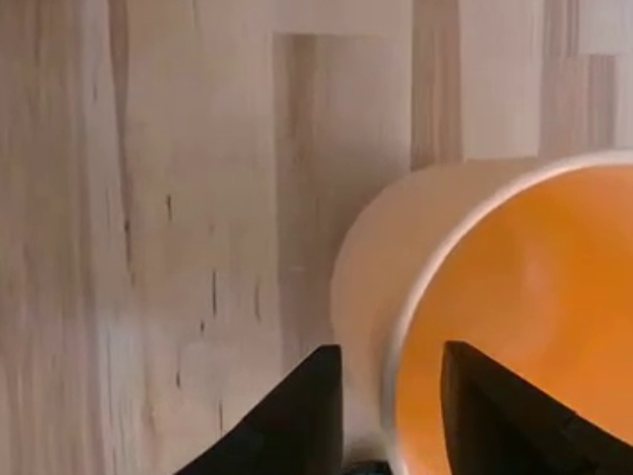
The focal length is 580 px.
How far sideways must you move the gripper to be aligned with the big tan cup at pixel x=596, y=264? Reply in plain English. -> Just about 6.5 centimeters right.
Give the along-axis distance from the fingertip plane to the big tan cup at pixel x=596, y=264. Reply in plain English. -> Close to 6.1 centimeters.
